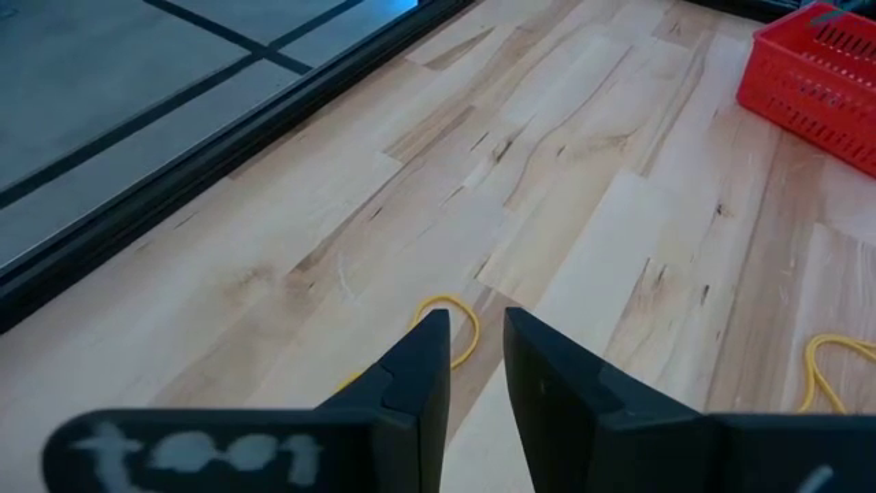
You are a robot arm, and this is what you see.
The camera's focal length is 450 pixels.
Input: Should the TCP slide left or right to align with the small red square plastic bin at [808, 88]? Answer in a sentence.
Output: To center on the small red square plastic bin, the arm must translate right.
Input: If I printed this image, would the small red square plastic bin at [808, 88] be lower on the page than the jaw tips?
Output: No.
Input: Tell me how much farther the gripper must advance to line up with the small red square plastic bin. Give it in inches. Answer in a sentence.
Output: The fingertips would draw level with the small red square plastic bin after a forward move of 10.4 inches.
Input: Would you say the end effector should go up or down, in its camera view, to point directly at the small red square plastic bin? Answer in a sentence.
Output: To point right at the small red square plastic bin, the image-frame shift for the gripper is up.
